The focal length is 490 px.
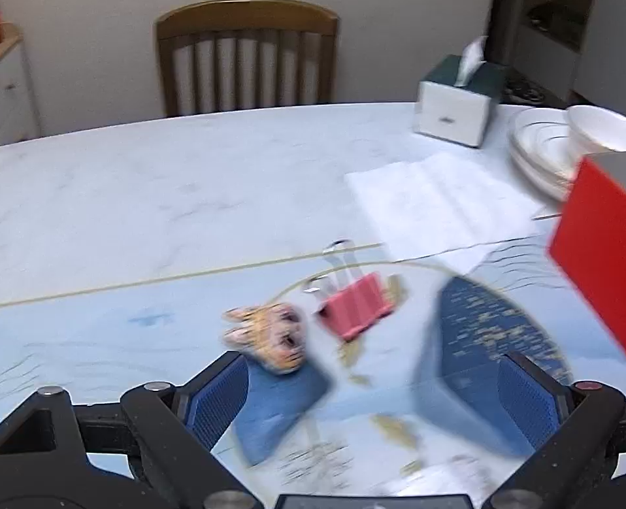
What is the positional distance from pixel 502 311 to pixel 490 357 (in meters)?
0.052

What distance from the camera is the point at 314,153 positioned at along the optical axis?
0.563 m

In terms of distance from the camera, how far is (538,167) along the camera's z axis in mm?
475

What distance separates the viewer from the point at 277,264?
0.418m

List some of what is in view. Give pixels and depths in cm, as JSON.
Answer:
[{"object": "small cartoon-face charm", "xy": [272, 336], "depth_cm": 32.3}]

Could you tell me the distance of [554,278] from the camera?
0.407 metres

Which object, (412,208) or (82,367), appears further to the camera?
(412,208)

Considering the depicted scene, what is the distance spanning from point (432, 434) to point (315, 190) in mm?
288

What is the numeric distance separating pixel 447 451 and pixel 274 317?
146 millimetres

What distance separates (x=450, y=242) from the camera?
0.440 metres

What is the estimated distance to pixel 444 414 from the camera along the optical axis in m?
0.306

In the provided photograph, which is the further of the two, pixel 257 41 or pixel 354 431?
pixel 257 41

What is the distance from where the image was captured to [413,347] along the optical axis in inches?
13.80

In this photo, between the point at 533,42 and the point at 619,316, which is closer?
the point at 619,316

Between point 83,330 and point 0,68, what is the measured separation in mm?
868

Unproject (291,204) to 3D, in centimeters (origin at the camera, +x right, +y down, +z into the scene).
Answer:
(-2.1, -4.9, 48.4)

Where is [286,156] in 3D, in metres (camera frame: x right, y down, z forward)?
(-0.032, -0.112, 0.557)

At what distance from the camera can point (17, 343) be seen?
338 millimetres
